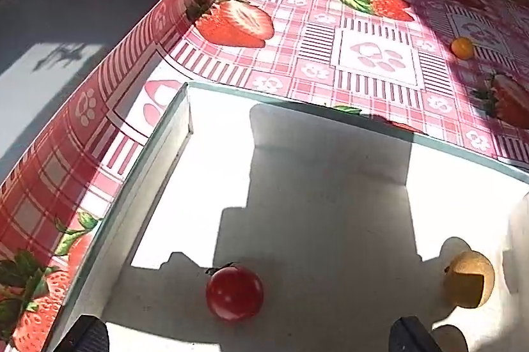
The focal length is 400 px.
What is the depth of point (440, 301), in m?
0.170
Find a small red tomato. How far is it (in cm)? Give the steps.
Position in the image: (232, 289)
Edge pixels: (206, 298), (262, 287)
Apparent span = √((262 − 206)² + (298 − 287)²) = 57 px
True span ≈ 2.2 cm
Depth = focal length × true span / apparent span = 400 × 2.2 / 57 = 15.4 cm
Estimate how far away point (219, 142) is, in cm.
21.7
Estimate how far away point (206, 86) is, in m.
0.197
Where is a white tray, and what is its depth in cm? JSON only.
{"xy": [349, 214], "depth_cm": 19.6}
